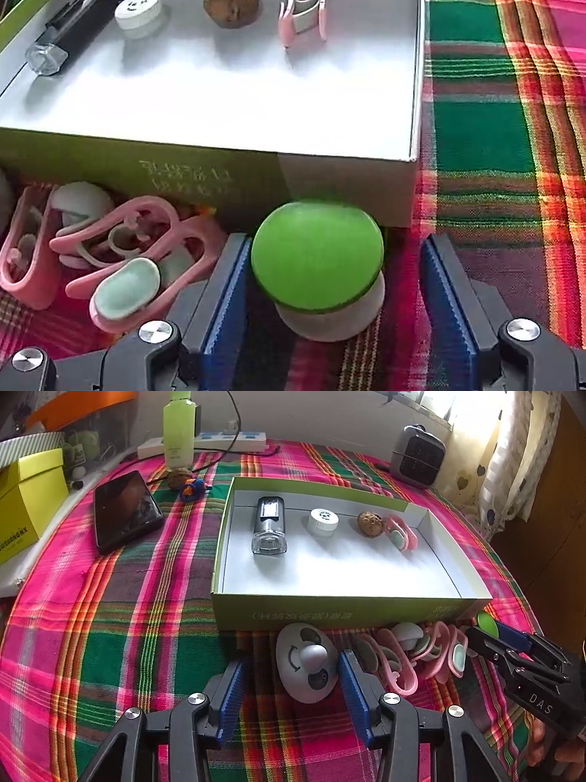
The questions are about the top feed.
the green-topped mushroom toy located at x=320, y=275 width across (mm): 32
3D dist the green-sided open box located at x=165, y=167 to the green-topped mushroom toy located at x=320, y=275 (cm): 6
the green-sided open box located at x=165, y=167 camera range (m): 0.13
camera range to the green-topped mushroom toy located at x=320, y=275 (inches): 4
